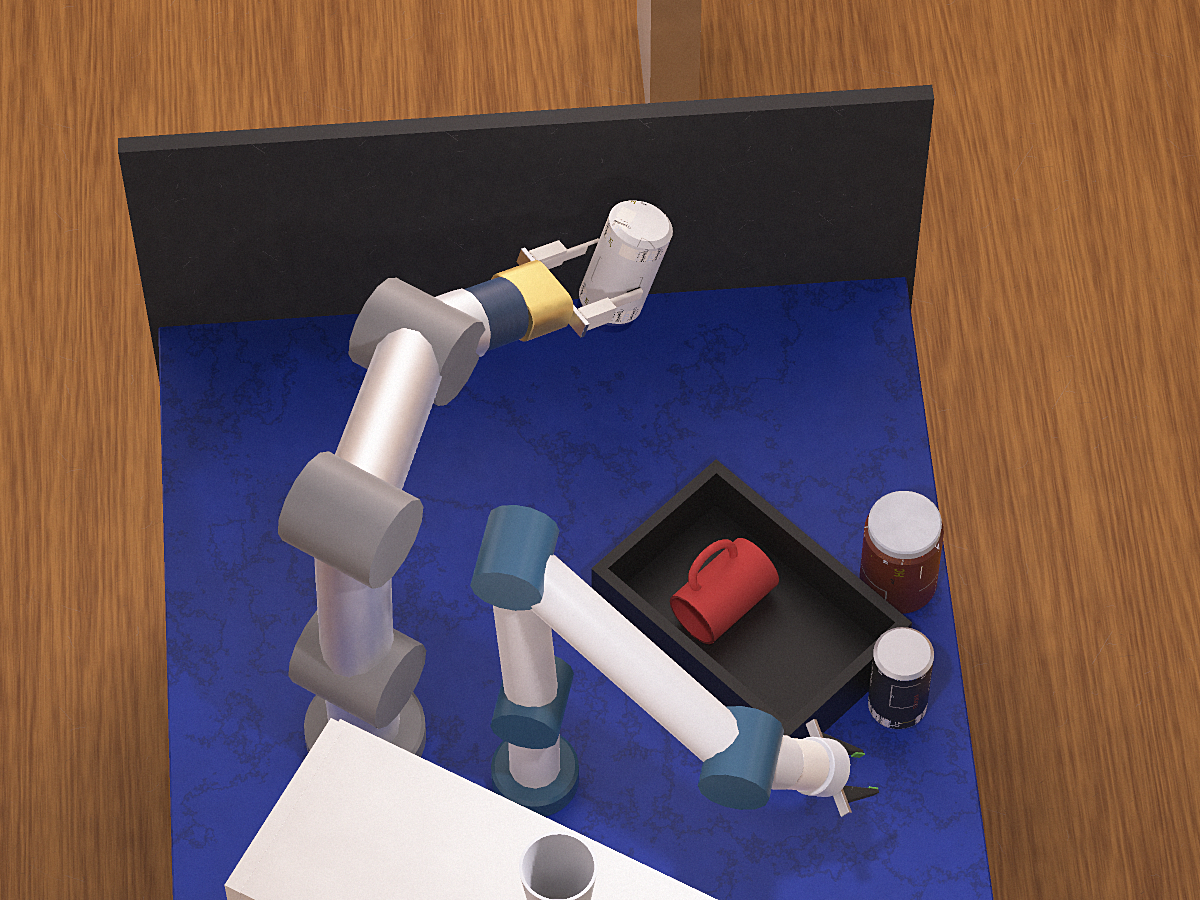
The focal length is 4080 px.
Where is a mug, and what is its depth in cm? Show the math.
Location: (723, 588)
Edges: (680, 621), (760, 549)
Span in pixels = √((760 - 680)² + (621 - 549)²) = 108 px
Physical span ≈ 12.4 cm
Depth = focal length · physical span / span in pixels = 4080 · 12.4 / 108 = 468.4 cm
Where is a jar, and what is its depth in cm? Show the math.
Location: (902, 550)
Edges: (862, 547), (940, 556)
Span in pixels = √((940 - 862)² + (556 - 547)²) = 79 px
Physical span ≈ 8.6 cm
Depth = focal length · physical span / span in pixels = 4080 · 8.6 / 79 = 444.2 cm
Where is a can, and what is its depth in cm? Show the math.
Location: (900, 678)
Edges: (871, 674), (930, 681)
Span in pixels = √((930 - 871)² + (681 - 674)²) = 59 px
Physical span ≈ 6.4 cm
Depth = focal length · physical span / span in pixels = 4080 · 6.4 / 59 = 442.6 cm
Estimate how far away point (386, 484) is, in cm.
412.1
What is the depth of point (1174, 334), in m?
5.622
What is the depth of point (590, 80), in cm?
585.1
